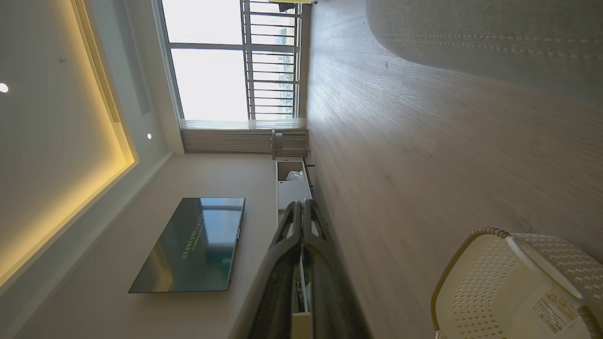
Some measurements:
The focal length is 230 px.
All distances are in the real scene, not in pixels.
Q1. Now find how far point <133, 18> is from point <245, 247>. Tell me briefly.
A1. Around 3.08 m.

Q2. Which is closer to the camera if you compare point <429, 167> and point <245, 247>? Tell me briefly.
A2. Should be point <429, 167>.

Q3. Could you estimate how far point <83, 173> is from the camera? Tell me briefly.
A3. Maybe 2.35 m.

Q4. How much farther from the camera is point <133, 18> than point <127, 267>? Tell me briefly.
A4. That's about 0.83 m.

Q5. How far does the camera sit from point <214, 229>? Tell me briefly.
A5. Around 2.25 m.

Q6. the depth at point <137, 260>? Tell me briefly.
A6. It's 2.03 m away.

Q7. distance from point <137, 260> to point <127, 267>? Tell me briefly.
A7. I'd say 0.09 m.

